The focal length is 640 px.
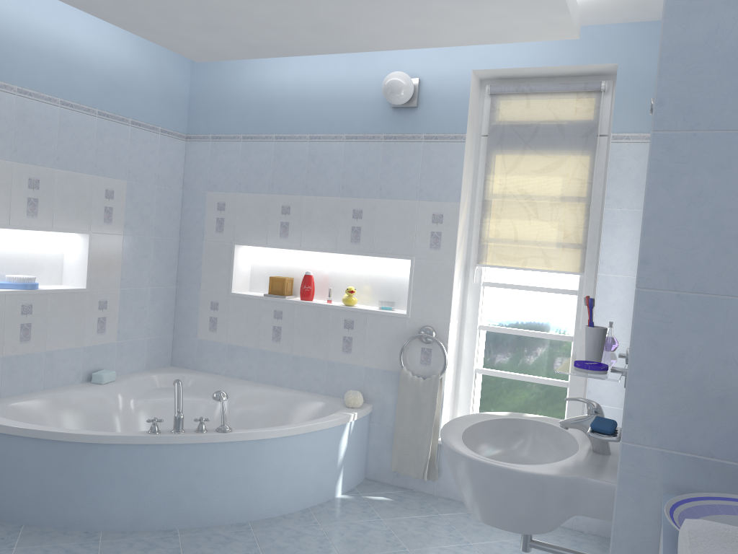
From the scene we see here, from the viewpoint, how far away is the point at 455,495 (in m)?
3.59

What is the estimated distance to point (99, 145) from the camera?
12.2ft

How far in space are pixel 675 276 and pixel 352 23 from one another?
2.12m

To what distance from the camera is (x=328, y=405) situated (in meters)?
3.81

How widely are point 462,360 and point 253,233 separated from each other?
5.12 feet

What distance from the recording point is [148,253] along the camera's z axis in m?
4.15

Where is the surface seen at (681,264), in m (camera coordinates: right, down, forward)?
(0.65, -0.03, 1.33)

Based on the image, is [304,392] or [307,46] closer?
[307,46]

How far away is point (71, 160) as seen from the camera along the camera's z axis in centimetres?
356

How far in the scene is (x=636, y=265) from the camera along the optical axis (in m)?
3.19

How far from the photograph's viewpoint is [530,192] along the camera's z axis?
3575 millimetres

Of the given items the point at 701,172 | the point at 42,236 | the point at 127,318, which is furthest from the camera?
the point at 127,318

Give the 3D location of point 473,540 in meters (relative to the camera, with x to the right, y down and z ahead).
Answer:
(0.51, 1.28, 3.10)

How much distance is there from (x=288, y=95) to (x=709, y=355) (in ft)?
10.7

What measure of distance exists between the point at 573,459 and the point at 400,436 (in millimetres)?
1985

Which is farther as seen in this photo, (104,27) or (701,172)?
(104,27)

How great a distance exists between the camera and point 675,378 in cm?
134

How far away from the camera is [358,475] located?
3.71m

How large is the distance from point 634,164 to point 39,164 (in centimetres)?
308

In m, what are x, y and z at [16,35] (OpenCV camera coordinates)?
(-1.77, -1.21, 3.21)

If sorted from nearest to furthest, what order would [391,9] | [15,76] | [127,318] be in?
1. [391,9]
2. [15,76]
3. [127,318]

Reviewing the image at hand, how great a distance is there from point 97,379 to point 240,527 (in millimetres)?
1357

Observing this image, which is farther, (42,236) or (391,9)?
(42,236)
